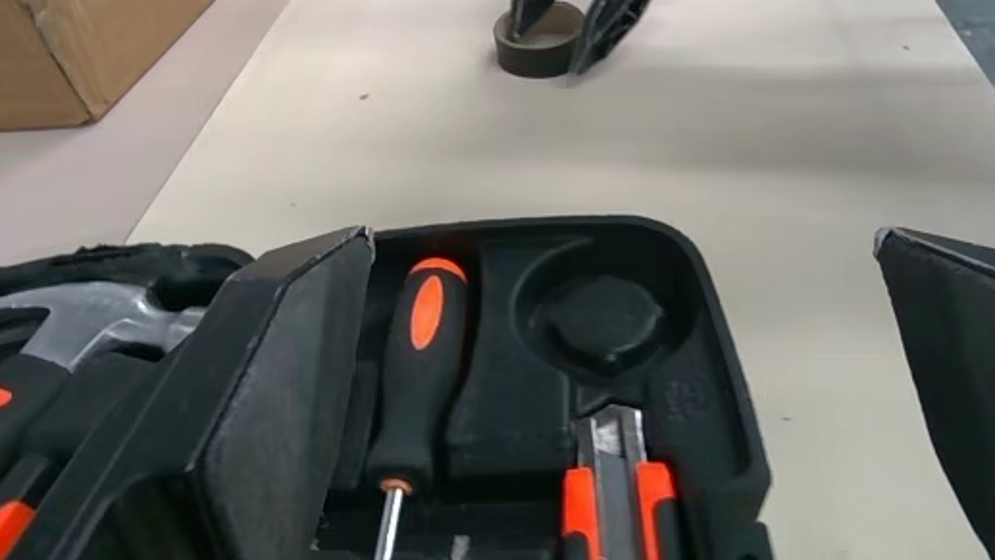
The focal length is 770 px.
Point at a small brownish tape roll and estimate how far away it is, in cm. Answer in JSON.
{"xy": [537, 43], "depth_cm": 38.4}
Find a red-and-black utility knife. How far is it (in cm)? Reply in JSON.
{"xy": [609, 510], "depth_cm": 18.2}
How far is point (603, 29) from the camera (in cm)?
35.8
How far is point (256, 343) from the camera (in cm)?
6.8
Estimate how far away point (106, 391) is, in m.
0.224
